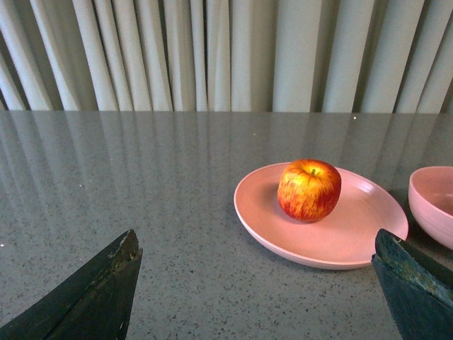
For the bowl at pixel (432, 182) and the apple at pixel (308, 190), which is farther from the gripper's fingertips?
Answer: the bowl
To end up at the plate at pixel (338, 241), should the bowl at pixel (432, 182) be nudged left or right?
Answer: left
Determine whether the bowl at pixel (432, 182) is down or up from the plate at pixel (338, 241) in the image.
Answer: up
